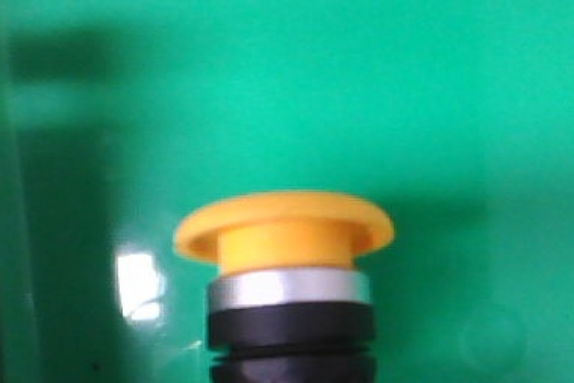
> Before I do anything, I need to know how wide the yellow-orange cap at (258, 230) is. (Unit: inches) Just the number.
0.5
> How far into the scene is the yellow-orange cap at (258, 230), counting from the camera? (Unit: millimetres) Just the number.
115
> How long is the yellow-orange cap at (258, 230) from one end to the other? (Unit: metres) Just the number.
0.036
